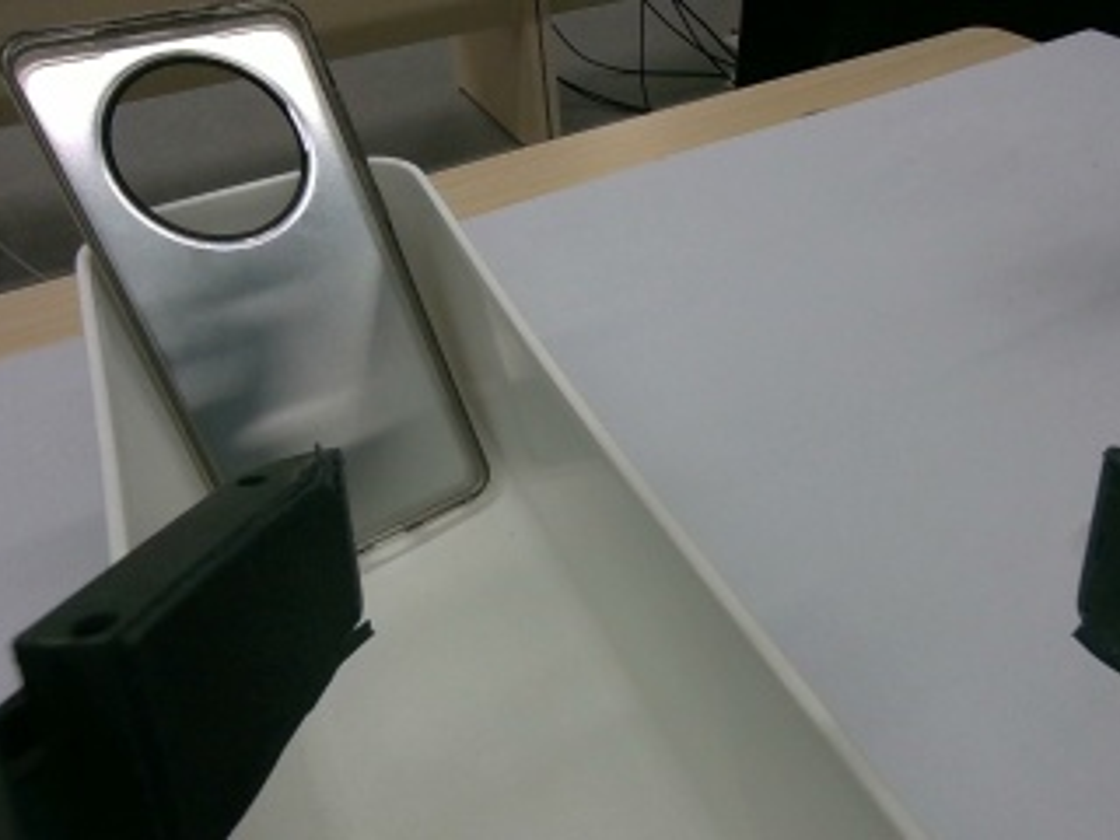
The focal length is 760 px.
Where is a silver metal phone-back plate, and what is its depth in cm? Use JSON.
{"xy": [285, 337], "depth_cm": 23.2}
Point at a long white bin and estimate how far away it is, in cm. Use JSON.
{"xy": [568, 701], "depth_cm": 21.5}
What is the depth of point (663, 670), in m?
0.18
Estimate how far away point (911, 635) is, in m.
0.23
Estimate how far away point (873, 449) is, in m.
0.29
